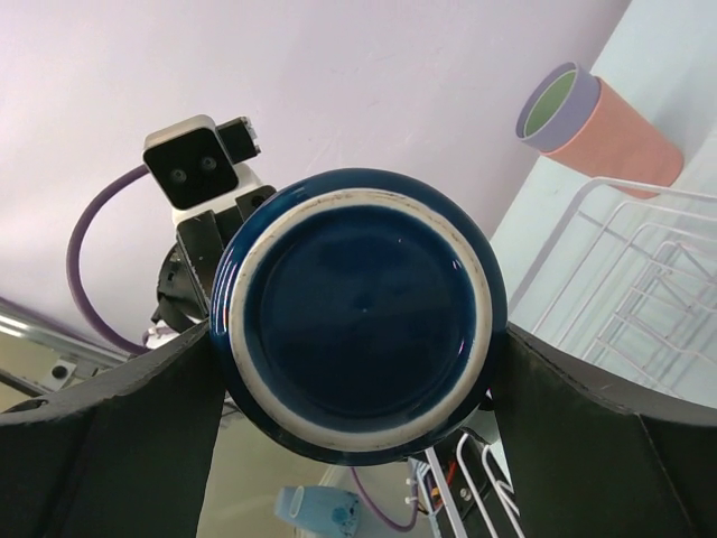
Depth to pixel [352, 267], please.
11.5 cm
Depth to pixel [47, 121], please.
70.1 cm
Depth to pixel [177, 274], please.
31.0 cm
